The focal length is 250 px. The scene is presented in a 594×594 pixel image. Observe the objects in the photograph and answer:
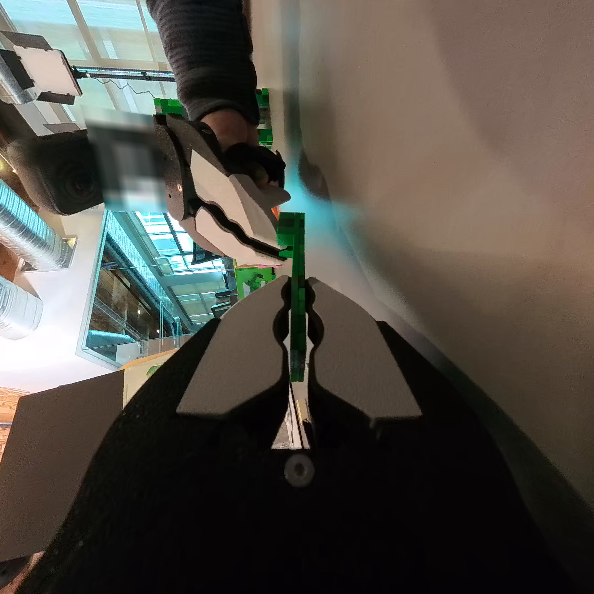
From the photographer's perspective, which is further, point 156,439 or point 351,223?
point 351,223

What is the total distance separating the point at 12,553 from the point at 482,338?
0.780 meters

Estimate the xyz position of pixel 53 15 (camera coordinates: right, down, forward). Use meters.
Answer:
(-2.625, -3.038, 2.688)

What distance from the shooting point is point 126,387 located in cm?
53.1

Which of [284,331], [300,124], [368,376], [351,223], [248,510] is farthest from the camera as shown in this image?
[300,124]

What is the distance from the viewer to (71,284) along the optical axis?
9.161 feet

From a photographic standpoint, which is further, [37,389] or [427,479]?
[37,389]

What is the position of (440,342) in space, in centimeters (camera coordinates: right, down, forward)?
(5.1, 1.6, 8.8)

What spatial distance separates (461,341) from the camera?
7.9 cm

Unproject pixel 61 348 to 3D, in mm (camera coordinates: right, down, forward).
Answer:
(-2339, 515, 2477)

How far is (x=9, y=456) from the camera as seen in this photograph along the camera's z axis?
0.507m

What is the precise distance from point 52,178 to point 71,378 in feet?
12.910

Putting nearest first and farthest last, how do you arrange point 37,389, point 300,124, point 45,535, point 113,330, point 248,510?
point 248,510 → point 300,124 → point 45,535 → point 37,389 → point 113,330

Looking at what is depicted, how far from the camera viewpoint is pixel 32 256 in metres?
2.624

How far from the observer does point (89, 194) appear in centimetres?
17.8

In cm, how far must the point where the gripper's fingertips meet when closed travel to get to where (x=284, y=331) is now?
4.6

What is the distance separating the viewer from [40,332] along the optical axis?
2517 millimetres

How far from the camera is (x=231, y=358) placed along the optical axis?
79mm

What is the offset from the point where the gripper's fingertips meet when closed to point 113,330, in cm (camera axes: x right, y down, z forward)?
(-319.8, 59.4, 420.3)

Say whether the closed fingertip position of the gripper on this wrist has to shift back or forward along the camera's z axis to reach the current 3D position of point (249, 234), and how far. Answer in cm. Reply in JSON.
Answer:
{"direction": "forward", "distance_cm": 1.8}

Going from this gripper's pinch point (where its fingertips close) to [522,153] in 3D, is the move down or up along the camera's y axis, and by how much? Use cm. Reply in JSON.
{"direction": "up", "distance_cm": 2.3}

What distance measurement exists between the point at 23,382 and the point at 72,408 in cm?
346.2

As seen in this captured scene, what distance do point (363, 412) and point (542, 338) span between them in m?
0.044

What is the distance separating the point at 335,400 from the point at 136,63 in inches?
186.93

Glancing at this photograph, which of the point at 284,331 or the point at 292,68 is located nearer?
the point at 284,331

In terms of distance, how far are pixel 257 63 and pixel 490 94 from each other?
0.457 metres

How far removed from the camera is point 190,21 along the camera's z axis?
19.0 centimetres
